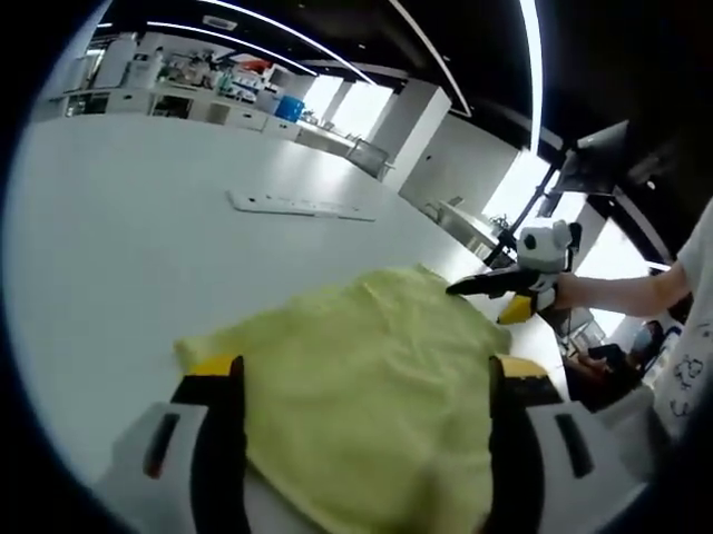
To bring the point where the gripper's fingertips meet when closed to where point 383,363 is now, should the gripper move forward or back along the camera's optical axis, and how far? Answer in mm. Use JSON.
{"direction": "forward", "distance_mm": 57}

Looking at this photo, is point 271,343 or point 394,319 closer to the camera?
point 271,343

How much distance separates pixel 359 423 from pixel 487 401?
0.512 ft

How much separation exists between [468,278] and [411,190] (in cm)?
504.5

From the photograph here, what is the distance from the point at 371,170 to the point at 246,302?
113.04 inches

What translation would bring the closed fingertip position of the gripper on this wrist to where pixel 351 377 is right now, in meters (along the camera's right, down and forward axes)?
(-0.008, 0.034, 0.030)

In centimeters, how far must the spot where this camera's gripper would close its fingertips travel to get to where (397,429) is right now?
7.2

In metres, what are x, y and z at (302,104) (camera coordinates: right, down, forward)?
(-0.666, -1.657, 2.006)

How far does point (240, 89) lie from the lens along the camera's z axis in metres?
3.801

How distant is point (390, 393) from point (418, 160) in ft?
17.776

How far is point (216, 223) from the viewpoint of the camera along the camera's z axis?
0.213 meters

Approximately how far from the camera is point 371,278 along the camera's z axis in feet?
0.920

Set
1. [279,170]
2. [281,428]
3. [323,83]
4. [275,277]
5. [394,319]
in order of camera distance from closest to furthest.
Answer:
[281,428] → [275,277] → [394,319] → [279,170] → [323,83]

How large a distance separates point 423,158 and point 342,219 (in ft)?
16.858

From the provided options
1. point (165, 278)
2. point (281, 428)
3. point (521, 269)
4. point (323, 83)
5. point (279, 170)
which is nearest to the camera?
point (281, 428)

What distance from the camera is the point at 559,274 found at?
0.259 metres

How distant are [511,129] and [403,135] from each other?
229.3cm

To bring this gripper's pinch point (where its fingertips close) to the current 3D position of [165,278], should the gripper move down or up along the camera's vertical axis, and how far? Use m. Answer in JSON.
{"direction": "up", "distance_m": 0.037}

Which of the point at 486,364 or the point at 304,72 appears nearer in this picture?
the point at 486,364

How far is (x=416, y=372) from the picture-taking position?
189 millimetres

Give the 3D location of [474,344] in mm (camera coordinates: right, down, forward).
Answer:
(144, 111, 274)

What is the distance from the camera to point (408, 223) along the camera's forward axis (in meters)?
0.609

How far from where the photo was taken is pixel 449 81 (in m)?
3.038

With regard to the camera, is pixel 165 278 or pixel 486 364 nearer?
pixel 165 278

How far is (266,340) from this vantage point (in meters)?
0.141

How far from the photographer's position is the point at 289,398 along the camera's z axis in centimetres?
11.7

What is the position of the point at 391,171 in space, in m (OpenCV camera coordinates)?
(0.490, -1.677, 4.180)
